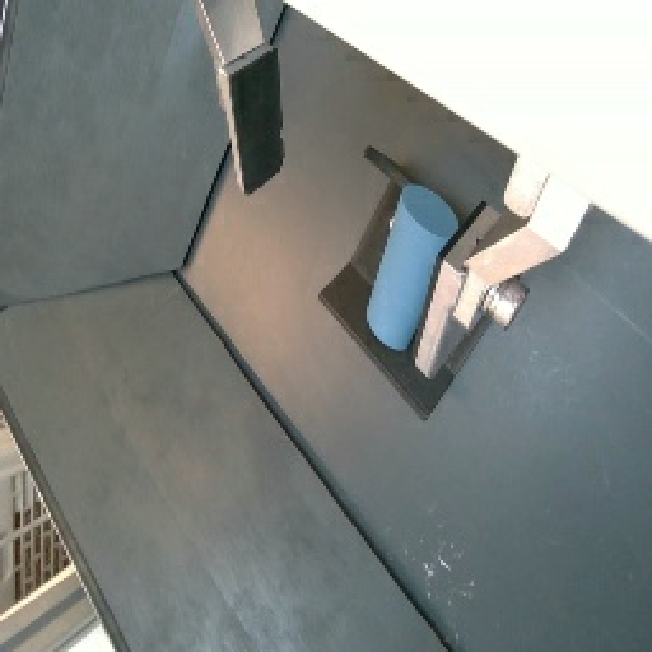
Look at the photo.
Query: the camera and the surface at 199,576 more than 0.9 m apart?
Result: no
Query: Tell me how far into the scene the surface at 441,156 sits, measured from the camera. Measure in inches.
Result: 12.8 in
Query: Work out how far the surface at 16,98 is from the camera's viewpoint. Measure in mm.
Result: 380 mm
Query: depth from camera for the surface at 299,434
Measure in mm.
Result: 418 mm
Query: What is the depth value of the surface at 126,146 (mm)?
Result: 410 mm
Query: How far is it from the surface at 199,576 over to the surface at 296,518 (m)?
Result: 0.097 m
